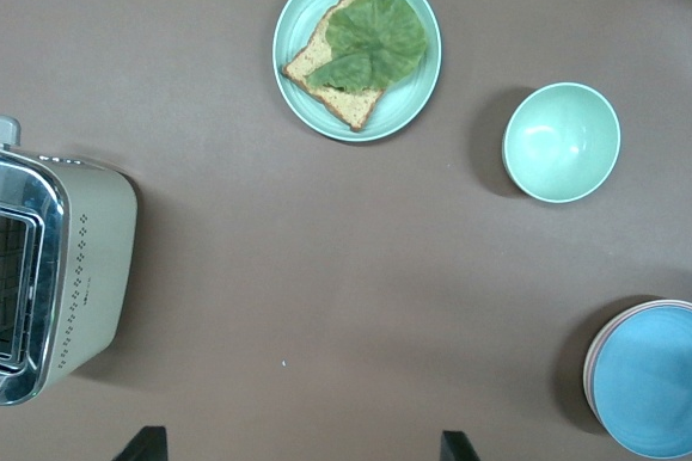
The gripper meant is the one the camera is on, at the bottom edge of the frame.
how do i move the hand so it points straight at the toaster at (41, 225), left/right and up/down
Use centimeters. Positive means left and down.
26.2, -9.1
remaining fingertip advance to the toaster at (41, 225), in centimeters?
27.1
